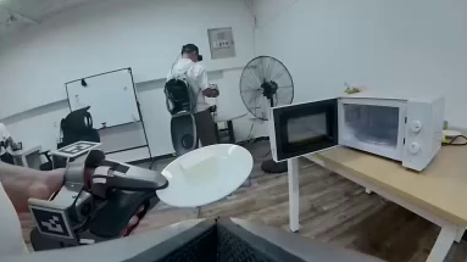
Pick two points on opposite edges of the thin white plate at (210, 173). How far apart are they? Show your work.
Real size ≈ 14.4 cm
Edges: (160, 197), (249, 153)
Size in the image = √((249 − 160)² + (197 − 153)²) = 99 px
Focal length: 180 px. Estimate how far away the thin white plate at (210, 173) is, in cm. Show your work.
Distance from the camera = focal length × real size ÷ size in the image = 180 × 14.4 ÷ 99 = 26.2 cm
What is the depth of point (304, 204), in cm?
147.7
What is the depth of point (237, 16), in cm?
298.7
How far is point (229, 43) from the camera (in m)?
3.045
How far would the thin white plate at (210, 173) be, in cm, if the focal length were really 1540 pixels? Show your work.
Distance from the camera = focal length × real size ÷ size in the image = 1540 × 14.4 ÷ 99 = 224.0 cm
